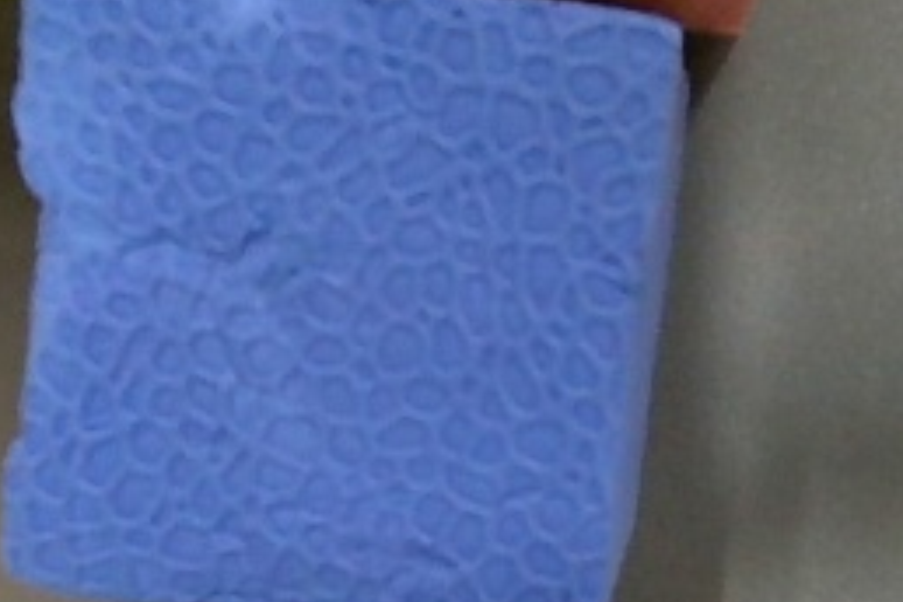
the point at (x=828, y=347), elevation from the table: 0 centimeters
